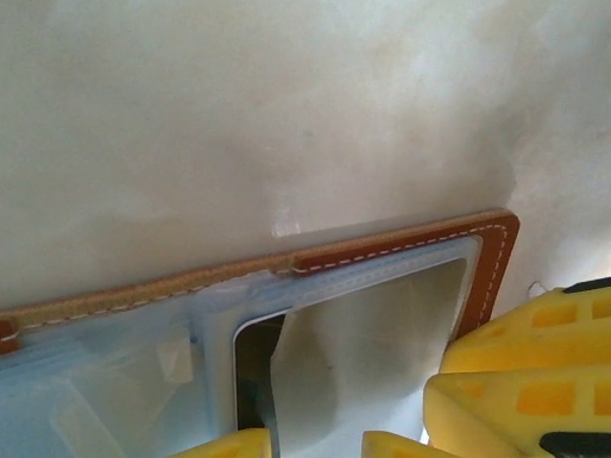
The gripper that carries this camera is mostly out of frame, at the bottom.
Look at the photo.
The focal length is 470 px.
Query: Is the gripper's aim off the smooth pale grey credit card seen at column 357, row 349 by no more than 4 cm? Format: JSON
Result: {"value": true}
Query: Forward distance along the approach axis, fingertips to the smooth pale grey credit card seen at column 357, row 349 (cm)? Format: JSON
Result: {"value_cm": 1.0}
